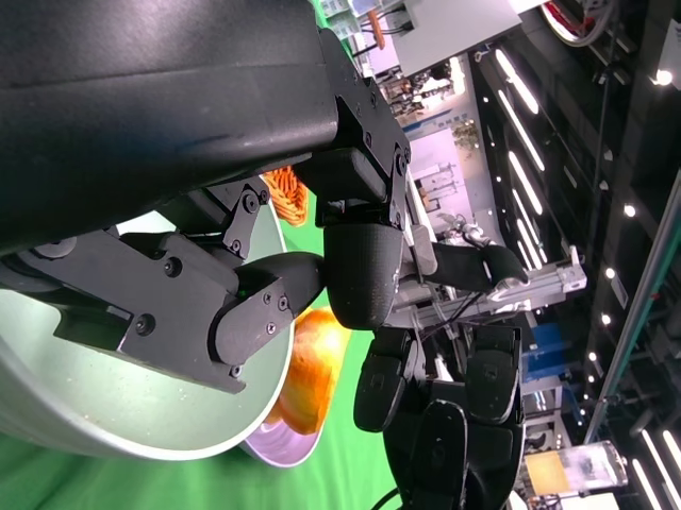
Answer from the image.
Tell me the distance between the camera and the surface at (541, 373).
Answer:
5.60 metres
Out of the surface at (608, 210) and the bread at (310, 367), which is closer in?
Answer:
the bread at (310, 367)
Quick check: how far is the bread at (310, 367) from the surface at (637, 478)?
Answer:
6.57 metres
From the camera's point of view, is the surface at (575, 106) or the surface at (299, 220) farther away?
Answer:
the surface at (575, 106)
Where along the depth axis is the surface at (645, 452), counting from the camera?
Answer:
5.16 metres
